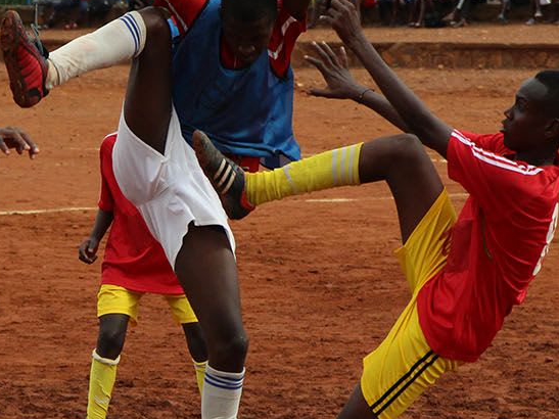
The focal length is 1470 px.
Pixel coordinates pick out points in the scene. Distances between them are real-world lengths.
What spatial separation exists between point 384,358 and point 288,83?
4.36 ft

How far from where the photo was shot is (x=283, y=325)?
996 cm

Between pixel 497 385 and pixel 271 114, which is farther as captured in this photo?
pixel 497 385

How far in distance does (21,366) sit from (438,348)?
167 inches

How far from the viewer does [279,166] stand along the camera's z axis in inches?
234

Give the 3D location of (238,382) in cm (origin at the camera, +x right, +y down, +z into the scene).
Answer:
(-16, 67, 575)

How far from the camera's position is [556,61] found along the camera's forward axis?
1074 inches

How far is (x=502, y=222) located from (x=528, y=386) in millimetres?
3639

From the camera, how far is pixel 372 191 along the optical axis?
1591cm

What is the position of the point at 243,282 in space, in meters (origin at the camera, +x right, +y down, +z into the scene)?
(-0.28, 0.56, 11.38)

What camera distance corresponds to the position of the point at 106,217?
23.7 ft

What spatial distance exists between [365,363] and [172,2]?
4.99ft

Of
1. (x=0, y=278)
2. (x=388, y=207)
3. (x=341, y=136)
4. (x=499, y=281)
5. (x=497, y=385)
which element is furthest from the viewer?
(x=341, y=136)

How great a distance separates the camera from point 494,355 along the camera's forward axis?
30.1ft

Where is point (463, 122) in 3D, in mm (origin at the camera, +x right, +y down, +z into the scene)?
(2616, -1250, 21551)

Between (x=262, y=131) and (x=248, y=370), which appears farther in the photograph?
(x=248, y=370)

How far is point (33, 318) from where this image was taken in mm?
10100

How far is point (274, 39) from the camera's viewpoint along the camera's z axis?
570 cm

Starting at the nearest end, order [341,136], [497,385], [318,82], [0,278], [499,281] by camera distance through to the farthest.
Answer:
[499,281] < [497,385] < [0,278] < [341,136] < [318,82]

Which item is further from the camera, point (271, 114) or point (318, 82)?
point (318, 82)

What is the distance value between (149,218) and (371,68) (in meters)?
1.22

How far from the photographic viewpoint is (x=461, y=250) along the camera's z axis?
516 cm

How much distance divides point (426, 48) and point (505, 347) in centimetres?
1910
